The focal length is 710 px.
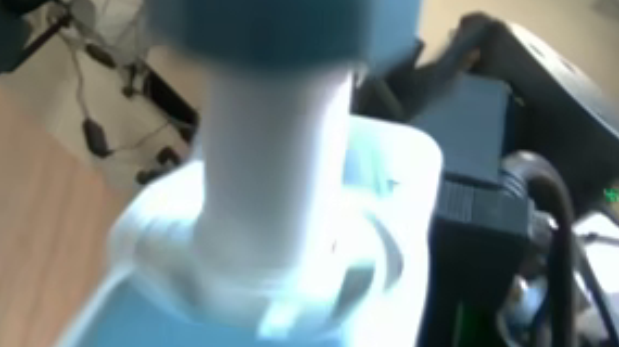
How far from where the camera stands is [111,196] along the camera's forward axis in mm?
956

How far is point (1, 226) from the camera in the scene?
701 mm

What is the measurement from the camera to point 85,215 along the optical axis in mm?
861

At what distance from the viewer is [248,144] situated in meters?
0.073

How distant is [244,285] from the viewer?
7.9 centimetres

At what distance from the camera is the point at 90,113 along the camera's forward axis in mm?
2834

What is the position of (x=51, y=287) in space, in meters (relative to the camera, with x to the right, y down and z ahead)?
(-0.265, 0.117, 0.710)

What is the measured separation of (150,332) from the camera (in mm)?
74

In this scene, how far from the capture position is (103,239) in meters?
0.865

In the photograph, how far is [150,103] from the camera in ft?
11.344
